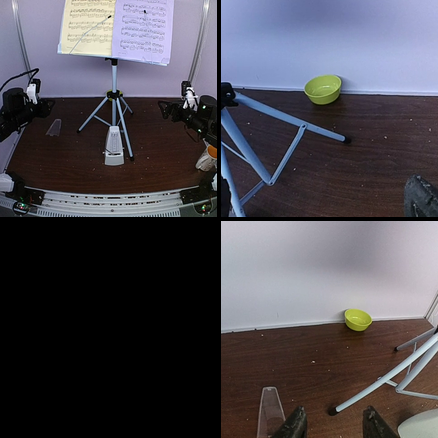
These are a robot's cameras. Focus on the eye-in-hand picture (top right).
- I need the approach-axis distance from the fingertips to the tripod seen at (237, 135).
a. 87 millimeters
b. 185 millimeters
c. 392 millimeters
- b
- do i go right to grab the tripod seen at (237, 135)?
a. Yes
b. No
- b
